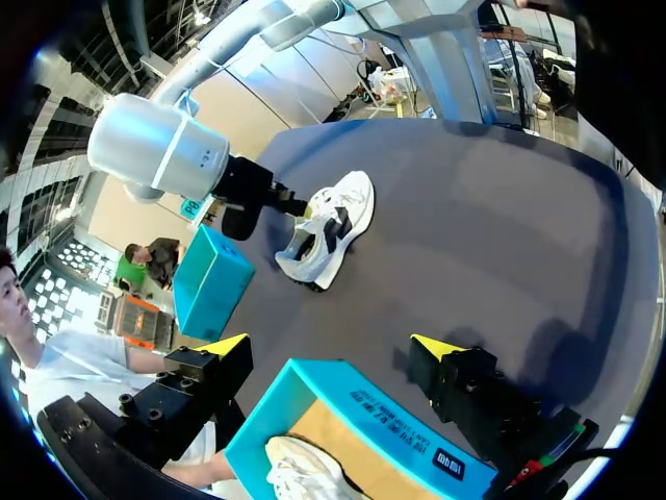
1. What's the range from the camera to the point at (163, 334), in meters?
It's 2.802 meters away.
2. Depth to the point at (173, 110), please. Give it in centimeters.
About 16.6 centimeters.
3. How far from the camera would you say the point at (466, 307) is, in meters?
The camera is 0.294 meters from the point at (466, 307).
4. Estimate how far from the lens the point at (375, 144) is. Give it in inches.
That's 22.8 inches.
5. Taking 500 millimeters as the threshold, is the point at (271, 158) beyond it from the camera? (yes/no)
yes
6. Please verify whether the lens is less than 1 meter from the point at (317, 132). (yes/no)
yes
